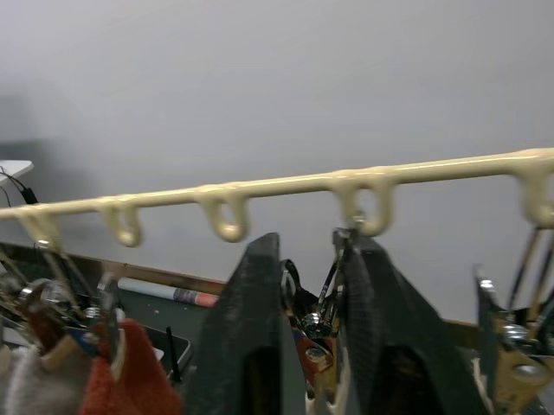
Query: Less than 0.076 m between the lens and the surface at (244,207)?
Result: no
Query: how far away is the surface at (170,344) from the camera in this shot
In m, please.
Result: Approximately 0.860 m.
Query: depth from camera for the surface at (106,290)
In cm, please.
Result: The camera is 13.4 cm from the surface at (106,290).
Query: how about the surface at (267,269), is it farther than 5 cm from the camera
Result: yes
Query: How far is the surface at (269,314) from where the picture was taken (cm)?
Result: I'd say 6.6 cm.
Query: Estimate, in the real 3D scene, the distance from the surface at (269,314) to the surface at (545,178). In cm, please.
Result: Just about 7.6 cm.
